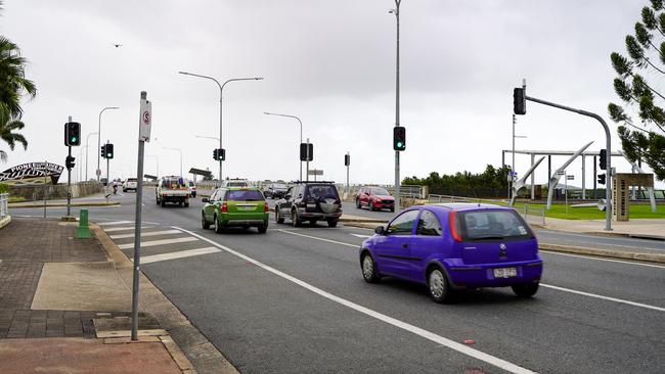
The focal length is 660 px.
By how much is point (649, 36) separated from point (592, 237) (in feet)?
81.5

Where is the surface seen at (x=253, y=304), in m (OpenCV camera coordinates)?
(-1.13, 1.68, 9.43)

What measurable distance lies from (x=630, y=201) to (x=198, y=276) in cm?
6495

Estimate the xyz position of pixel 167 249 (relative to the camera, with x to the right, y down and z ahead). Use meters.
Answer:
(-4.28, 1.63, 17.06)

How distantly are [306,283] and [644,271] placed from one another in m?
6.65

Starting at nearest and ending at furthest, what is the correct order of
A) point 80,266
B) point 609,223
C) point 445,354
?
point 445,354
point 80,266
point 609,223

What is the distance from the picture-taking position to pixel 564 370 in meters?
5.84

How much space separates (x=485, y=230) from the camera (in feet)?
30.6

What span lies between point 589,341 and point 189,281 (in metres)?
7.14

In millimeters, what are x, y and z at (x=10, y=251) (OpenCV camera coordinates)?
(-7186, 1451, 14727)

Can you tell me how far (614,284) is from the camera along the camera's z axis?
11008mm

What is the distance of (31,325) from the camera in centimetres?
738

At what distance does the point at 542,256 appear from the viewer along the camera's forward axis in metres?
15.5

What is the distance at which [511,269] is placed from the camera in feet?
30.1

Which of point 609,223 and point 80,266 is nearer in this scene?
point 80,266

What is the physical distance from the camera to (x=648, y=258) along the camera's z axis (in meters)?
14.6

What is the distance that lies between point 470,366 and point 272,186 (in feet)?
197

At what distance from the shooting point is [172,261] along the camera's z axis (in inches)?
583

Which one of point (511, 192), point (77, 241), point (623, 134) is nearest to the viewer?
point (77, 241)

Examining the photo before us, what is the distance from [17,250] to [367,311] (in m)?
9.80

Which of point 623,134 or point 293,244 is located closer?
point 293,244

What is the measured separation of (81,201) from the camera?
163ft

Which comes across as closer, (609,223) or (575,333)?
(575,333)
